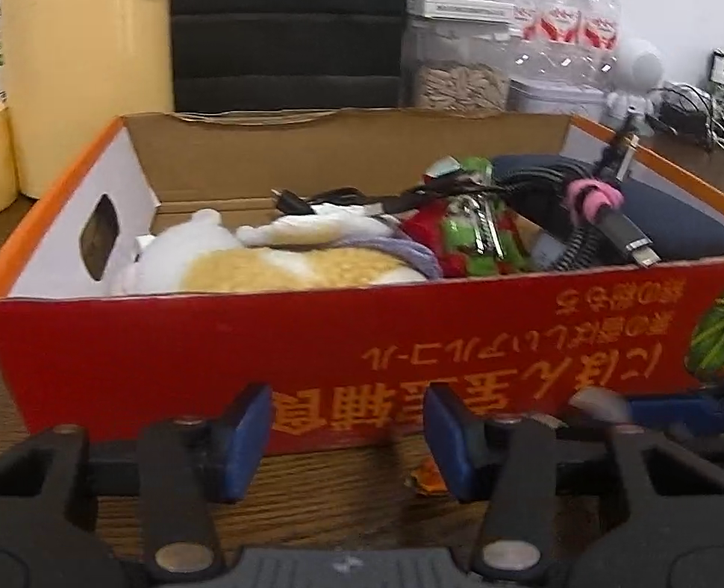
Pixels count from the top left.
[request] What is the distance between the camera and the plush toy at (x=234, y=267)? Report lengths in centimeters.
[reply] About 18.6 cm.
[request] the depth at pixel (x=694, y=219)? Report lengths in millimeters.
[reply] 213 mm.
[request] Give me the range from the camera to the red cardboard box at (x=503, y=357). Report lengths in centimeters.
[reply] 18.3 cm, roughly.
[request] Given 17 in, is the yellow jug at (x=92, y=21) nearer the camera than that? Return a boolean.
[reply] true
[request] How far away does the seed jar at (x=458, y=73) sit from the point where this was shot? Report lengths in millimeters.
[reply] 531 mm, roughly.
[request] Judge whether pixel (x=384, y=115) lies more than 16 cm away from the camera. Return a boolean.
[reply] true
